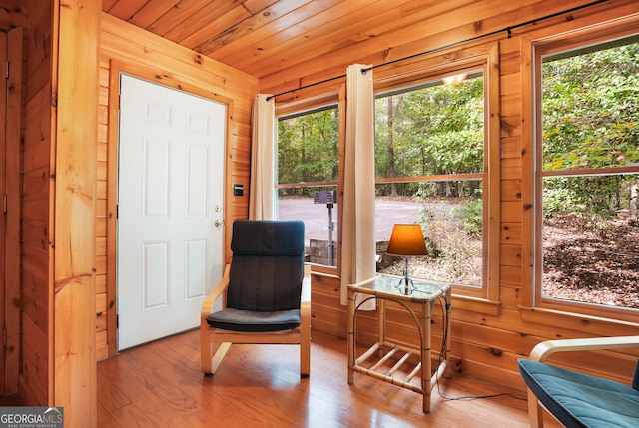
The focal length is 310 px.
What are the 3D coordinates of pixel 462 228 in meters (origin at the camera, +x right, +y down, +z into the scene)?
(0.99, 0.10, 2.15)

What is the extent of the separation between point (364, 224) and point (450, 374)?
44.0 inches

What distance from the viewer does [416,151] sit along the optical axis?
2.33 meters

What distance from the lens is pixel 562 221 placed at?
1.83m

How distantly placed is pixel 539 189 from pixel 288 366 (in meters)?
1.94

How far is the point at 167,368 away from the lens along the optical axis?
207 centimetres

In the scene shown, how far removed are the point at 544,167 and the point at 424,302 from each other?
109cm

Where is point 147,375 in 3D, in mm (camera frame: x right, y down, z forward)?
(-1099, 1029, 1994)

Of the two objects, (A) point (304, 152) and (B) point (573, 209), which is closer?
(B) point (573, 209)

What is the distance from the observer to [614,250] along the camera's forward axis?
171 cm

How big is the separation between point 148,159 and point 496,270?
103 inches

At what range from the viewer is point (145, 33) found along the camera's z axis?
8.01 ft

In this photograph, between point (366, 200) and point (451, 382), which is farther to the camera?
point (366, 200)

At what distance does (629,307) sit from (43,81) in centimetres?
313

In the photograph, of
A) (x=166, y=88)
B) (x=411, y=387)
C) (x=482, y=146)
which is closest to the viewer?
(x=411, y=387)

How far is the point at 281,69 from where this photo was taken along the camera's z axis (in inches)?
120

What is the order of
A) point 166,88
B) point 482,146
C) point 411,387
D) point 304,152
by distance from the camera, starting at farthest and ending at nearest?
point 304,152 → point 166,88 → point 482,146 → point 411,387

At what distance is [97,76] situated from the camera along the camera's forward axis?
1418 mm

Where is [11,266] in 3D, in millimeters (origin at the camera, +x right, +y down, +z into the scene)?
(-1736, 295, 1762)

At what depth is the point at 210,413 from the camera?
1.63 meters

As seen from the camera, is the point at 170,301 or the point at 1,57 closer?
the point at 1,57

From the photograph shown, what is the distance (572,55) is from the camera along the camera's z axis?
5.94ft

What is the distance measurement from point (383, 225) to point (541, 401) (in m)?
1.55
